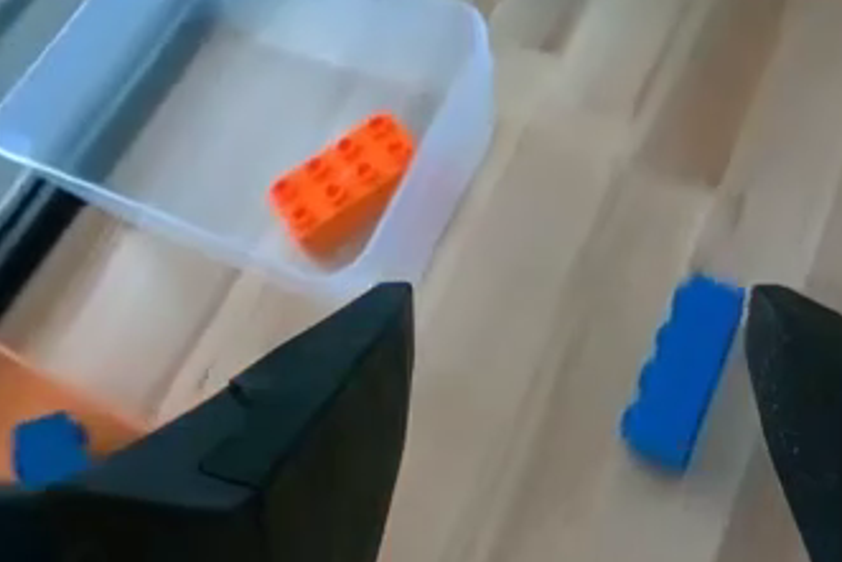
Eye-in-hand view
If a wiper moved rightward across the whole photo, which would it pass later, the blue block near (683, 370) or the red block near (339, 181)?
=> The blue block
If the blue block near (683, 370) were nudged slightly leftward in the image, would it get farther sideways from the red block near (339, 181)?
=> No
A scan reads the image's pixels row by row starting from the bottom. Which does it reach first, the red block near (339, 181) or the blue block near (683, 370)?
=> The blue block
